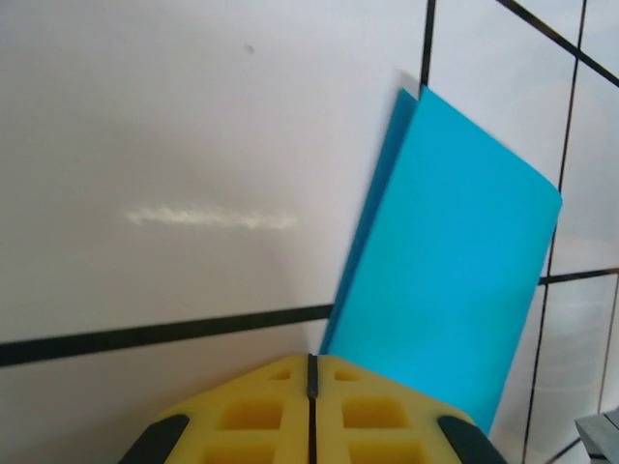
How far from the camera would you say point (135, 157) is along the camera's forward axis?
0.221 feet

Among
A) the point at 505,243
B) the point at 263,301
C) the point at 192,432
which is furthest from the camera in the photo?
the point at 505,243

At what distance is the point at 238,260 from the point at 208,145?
24 millimetres

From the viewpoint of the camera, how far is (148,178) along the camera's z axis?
0.227 ft

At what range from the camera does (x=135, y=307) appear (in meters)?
0.07

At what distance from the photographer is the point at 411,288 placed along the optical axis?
11.4 centimetres

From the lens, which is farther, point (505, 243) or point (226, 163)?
point (505, 243)

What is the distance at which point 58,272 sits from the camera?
63 mm

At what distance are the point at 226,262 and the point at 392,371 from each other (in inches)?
2.51

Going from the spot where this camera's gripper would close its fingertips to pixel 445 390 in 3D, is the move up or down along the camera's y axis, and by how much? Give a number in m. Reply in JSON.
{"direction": "down", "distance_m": 0.019}

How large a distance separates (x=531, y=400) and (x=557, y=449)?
0.176 feet

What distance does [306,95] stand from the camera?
0.09 m

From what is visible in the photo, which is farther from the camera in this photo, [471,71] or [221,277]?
[471,71]

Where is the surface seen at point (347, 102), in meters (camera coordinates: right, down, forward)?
(0.010, -0.032, 0.094)

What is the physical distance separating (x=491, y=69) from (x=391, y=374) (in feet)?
0.34

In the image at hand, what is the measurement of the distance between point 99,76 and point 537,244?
0.542 ft

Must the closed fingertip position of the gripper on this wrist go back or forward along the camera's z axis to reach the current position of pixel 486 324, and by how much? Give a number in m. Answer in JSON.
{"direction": "forward", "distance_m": 0.048}

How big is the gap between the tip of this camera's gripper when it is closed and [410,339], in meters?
0.04

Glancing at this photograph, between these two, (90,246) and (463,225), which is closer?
(90,246)

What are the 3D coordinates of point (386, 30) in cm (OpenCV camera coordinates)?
(2.0, -5.3, 9.8)

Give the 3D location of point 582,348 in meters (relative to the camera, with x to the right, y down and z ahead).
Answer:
(0.152, 0.063, 0.210)

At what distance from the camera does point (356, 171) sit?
98 millimetres

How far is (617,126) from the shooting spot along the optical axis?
0.20m

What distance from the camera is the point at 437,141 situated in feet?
0.38

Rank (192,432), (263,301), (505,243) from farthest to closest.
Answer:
(505,243) → (263,301) → (192,432)

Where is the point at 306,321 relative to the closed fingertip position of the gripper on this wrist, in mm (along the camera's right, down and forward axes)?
(-2, -13, 1)

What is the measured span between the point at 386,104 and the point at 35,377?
96 millimetres
